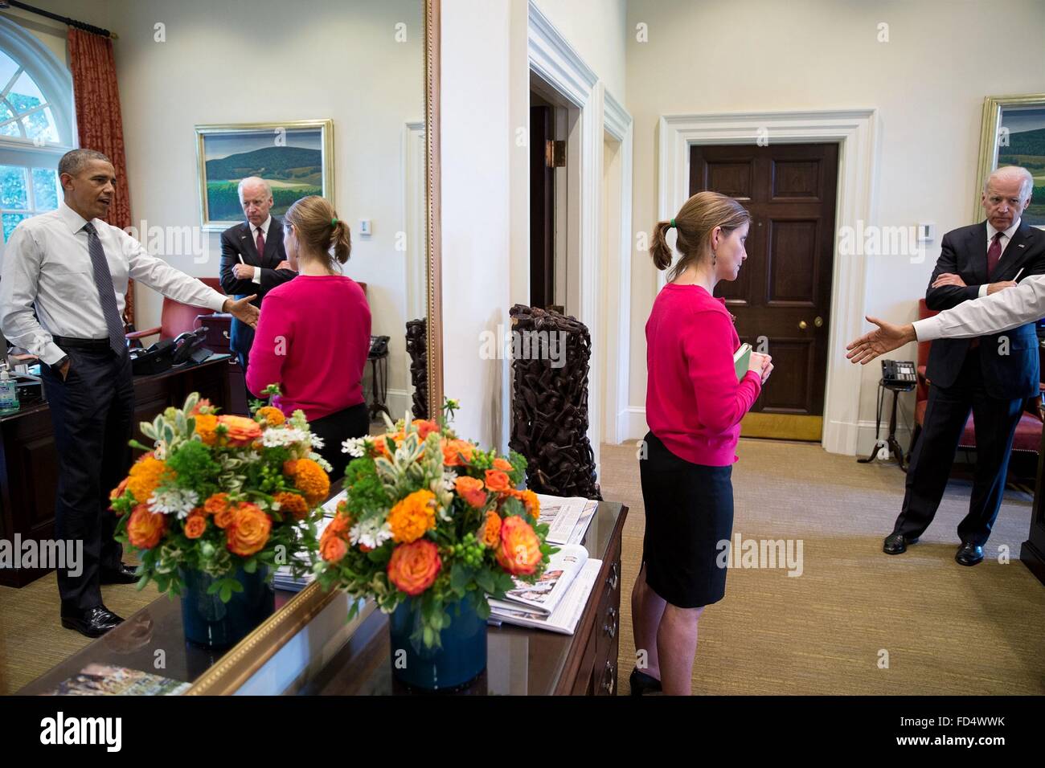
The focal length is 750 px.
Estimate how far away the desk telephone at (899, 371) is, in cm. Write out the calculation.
Opposite edges: (881, 373), (916, 373)
Physical span across the line of sight ≈ 23.2 cm
Apparent span = 916 - 881 = 35 px
Depth = focal length * physical span / apparent span = 750 * 23.2 / 35 = 497.1 cm
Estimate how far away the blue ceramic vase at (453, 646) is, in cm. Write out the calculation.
Opposite edges: (390, 644), (487, 644)
Physical span across the line of sight ≈ 15.4 cm
Apparent span = 487 - 390 = 97 px
Depth = focal length * physical span / apparent span = 750 * 15.4 / 97 = 119.1 cm
